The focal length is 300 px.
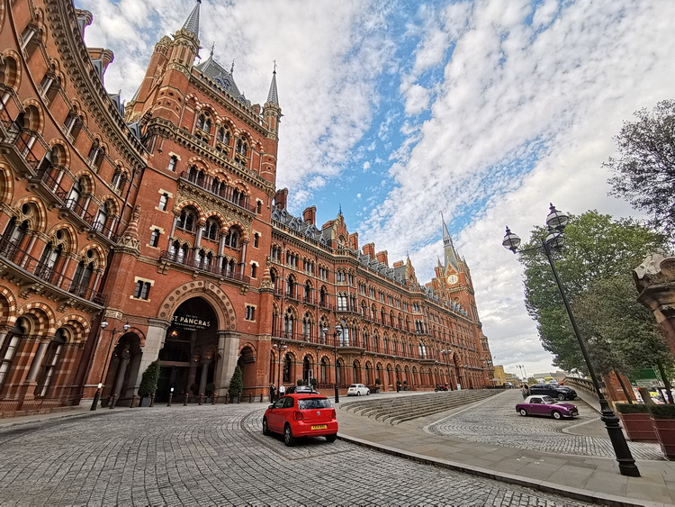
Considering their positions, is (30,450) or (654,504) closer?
(654,504)

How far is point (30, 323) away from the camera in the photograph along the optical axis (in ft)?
48.1

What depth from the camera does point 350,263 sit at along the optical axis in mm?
40812

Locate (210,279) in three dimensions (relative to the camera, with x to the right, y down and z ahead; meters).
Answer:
(-10.57, 2.17, 25.25)

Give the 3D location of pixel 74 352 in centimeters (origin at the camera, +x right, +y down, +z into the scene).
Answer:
(-1503, 565, 1736)

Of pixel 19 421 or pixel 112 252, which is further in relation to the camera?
pixel 112 252

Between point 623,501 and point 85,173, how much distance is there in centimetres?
2482

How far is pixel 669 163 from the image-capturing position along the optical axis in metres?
14.1

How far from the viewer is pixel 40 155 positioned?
46.4 feet

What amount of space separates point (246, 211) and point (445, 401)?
2658cm

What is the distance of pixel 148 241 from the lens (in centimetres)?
2273

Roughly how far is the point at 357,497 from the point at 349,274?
116ft

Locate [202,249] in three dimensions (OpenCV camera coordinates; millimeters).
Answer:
(-11586, -310, 26188)

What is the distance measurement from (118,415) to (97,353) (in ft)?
18.5

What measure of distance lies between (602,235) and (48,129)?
3676 cm

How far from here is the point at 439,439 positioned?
33.6 feet

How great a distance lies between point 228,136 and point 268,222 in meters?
10.4

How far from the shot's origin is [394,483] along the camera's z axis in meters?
5.86

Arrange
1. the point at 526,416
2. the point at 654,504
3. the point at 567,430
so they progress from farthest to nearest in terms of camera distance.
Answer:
the point at 526,416, the point at 567,430, the point at 654,504

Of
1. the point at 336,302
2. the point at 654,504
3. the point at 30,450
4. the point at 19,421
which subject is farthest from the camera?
the point at 336,302

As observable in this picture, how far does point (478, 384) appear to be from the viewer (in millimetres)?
73625

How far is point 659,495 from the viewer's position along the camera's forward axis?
15.9ft

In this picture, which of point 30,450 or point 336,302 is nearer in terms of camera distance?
point 30,450
